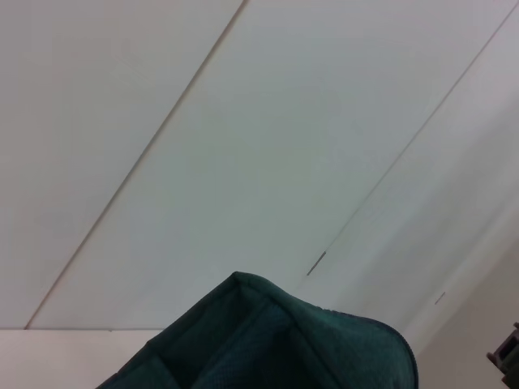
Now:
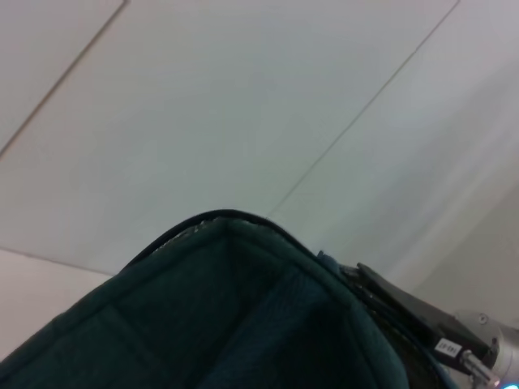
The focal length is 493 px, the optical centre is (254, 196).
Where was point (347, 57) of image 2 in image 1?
[392, 96]
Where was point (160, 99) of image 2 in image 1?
[211, 178]
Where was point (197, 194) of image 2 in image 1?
[252, 249]
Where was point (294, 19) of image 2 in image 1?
[335, 78]
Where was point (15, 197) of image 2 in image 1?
[86, 289]
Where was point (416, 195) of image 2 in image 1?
[475, 199]
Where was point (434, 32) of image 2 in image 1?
[482, 50]
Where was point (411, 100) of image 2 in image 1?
[463, 117]
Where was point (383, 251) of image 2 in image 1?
[444, 256]
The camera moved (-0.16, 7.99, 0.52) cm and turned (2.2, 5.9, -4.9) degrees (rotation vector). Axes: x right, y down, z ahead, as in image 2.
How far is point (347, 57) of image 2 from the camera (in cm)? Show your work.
Same point in image 1: (392, 96)
Lens distortion: small
Corrected for the turn = (392, 96) rotated by (-2.2, -5.9, 4.9) degrees = (345, 127)
Disparity in y = 127 − 57 = 70 px
Pixels from centre = 127 − 196 = -69 px
Depth = (focal length × move down − pixels from centre × move ahead) / disparity = (493 × 7.99 − (-69) × 0.52) / 70 = (3939.07 − (-35.88)) / 70 = 3974.95 / 70 = 56.8 cm
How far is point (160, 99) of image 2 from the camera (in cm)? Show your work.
Same point in image 1: (211, 178)
Lens distortion: small
Corrected for the turn = (211, 178) rotated by (-2.2, -5.9, 4.9) degrees = (160, 191)
Disparity in y = 191 − 99 = 92 px
Pixels from centre = 191 − 196 = -5 px
Depth = (focal length × move down − pixels from centre × move ahead) / disparity = (493 × 7.99 − (-5) × 0.52) / 92 = (3939.07 − (-2.6)) / 92 = 3941.67 / 92 = 42.8 cm
